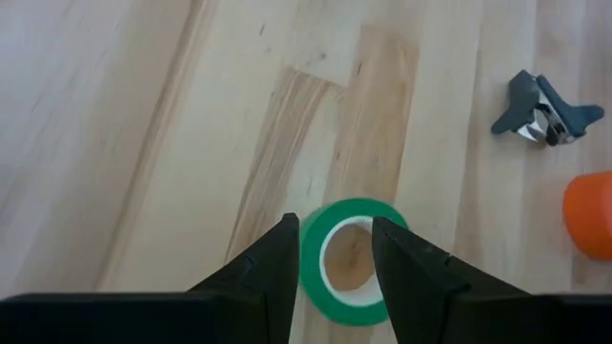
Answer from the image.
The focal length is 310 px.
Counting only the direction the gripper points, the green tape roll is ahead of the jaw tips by 2.7 centimetres.
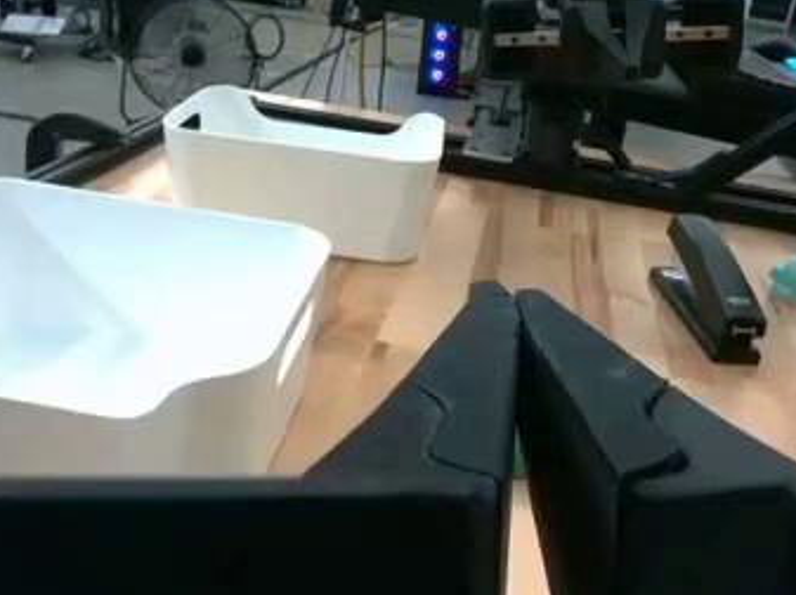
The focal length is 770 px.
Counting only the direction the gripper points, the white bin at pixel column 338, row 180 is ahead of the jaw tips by 38.7 centimetres.
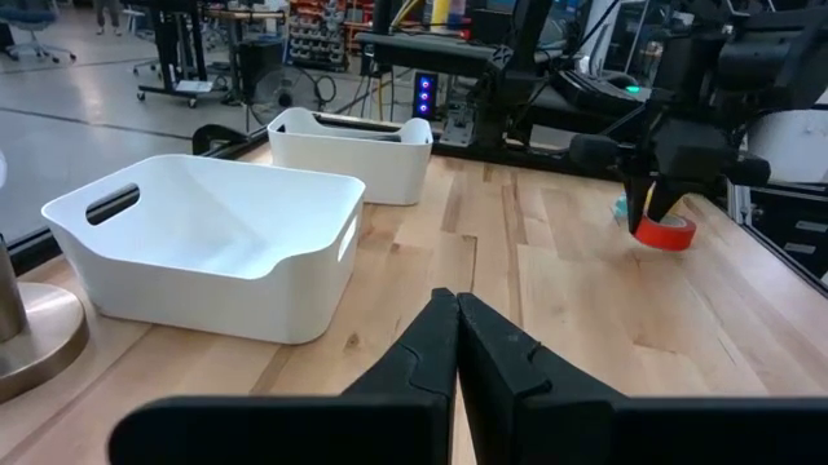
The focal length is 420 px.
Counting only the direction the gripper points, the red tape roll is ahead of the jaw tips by 34.5 centimetres.
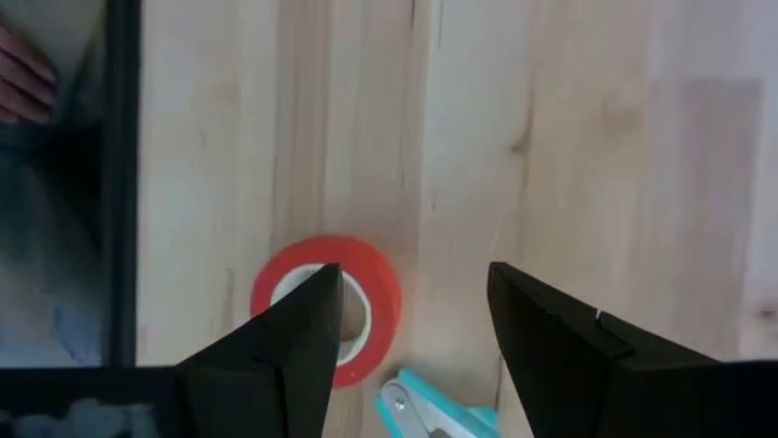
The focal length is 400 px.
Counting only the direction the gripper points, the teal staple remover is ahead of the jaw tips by 3.5 centimetres.
